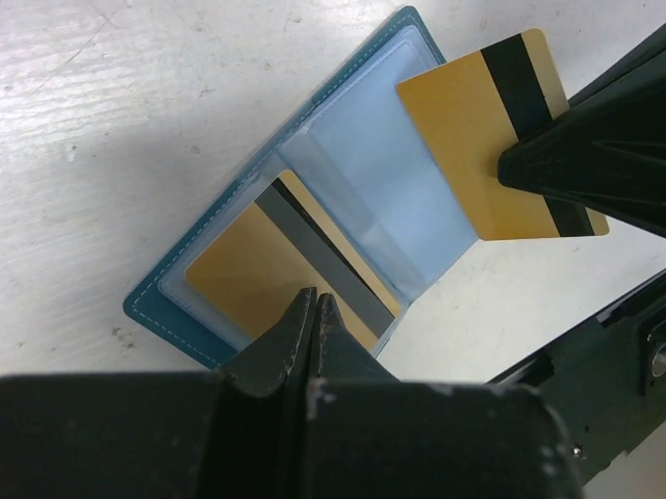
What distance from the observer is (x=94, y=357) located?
143mm

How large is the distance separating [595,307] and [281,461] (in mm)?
289

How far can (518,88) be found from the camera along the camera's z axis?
0.132 m

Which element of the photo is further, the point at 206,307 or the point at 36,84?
the point at 206,307

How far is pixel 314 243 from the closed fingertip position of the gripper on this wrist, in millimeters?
23

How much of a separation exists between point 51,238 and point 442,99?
0.468 feet

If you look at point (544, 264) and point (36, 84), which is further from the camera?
point (544, 264)

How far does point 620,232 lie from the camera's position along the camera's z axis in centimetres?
27.0

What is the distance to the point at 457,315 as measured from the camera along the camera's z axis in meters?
0.220

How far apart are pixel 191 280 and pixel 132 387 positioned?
0.368 ft

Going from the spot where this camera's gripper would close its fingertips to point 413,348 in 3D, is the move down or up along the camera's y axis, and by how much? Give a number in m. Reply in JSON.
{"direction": "down", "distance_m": 0.032}

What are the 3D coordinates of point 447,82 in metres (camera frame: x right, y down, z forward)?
(0.042, -0.061, 0.145)

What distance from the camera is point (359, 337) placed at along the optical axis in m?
0.177

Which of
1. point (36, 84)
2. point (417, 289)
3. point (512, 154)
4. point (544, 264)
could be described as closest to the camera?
point (36, 84)

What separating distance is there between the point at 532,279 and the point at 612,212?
0.119m

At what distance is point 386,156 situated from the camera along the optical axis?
0.170 m

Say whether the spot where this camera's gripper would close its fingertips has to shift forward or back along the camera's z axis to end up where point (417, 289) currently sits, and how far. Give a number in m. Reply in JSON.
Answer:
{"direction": "forward", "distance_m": 0.049}

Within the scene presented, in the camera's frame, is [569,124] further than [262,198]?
No

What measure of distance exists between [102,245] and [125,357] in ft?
0.138

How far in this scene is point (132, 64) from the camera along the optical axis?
0.422 ft

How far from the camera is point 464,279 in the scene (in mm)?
215

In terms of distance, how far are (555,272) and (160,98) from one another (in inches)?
9.20

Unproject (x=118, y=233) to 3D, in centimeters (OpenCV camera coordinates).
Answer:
(-7.2, -0.7, 13.8)

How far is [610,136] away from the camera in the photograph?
0.116m

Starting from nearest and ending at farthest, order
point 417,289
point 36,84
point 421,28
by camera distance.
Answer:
point 36,84
point 421,28
point 417,289

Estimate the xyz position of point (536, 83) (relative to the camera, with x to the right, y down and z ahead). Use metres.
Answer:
(0.065, -0.054, 0.129)

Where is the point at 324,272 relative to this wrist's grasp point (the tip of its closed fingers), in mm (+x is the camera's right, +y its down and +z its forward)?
(2, -10, 13)
